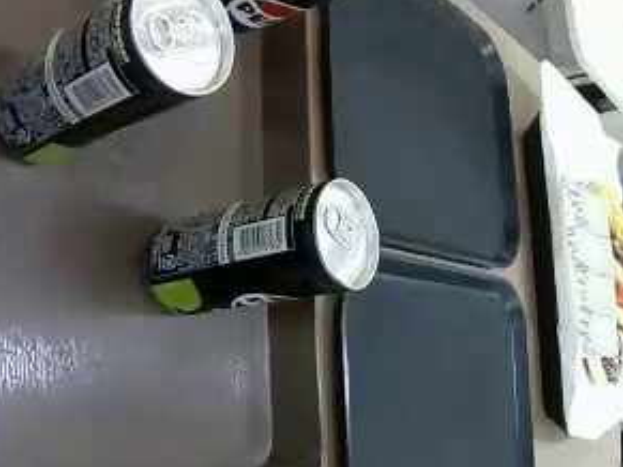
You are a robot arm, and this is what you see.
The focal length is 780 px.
Is the point at (581,333) nearer than 400 millimeters to the camera or not? True or false? Answer: false
Work out how far the point at (337,5) is from the camera's viewpoint. (Unit: millimeters) Answer: 605
Camera-to-point at (20,181) range, in millimeters? Answer: 357
